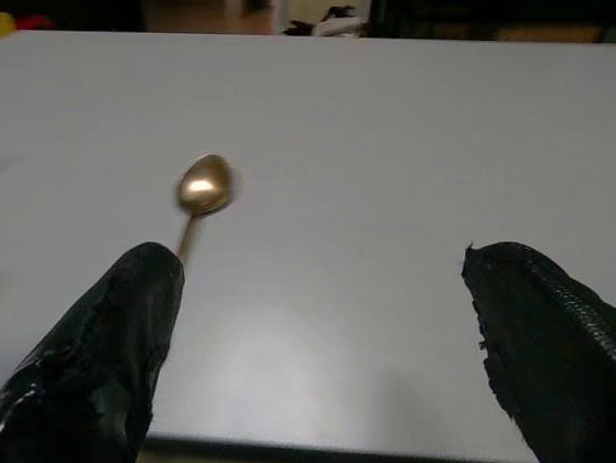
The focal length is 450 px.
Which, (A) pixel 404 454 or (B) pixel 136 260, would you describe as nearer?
(B) pixel 136 260

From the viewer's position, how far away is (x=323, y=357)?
199mm

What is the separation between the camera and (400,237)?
0.270 metres

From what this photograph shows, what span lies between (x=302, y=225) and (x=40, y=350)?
0.217m

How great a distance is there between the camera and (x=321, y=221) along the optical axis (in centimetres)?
28.2

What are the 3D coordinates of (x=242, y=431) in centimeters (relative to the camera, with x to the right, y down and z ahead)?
(-2.5, 7.6, 17.2)

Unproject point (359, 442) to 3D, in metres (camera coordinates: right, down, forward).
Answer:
(0.019, 0.078, 0.169)

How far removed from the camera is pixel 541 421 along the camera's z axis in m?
0.077

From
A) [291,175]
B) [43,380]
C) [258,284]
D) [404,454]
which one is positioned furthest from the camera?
[291,175]

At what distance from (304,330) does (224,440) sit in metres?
0.061

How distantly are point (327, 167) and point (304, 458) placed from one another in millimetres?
215

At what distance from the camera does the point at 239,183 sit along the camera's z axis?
0.315m

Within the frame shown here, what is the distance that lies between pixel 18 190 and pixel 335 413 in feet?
0.868

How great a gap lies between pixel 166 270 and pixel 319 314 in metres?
0.134

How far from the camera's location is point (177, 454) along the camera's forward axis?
0.168 m

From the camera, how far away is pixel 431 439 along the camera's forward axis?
17.0cm

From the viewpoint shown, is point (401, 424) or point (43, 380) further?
point (401, 424)

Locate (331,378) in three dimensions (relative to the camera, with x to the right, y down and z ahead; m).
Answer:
(0.010, 0.062, 0.191)

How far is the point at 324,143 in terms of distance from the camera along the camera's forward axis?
1.214 feet

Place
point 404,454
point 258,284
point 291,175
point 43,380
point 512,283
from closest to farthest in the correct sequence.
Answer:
point 43,380 → point 512,283 → point 404,454 → point 258,284 → point 291,175

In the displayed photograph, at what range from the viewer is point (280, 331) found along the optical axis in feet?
0.693

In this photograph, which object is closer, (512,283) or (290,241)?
(512,283)

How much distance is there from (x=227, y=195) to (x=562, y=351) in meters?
0.250
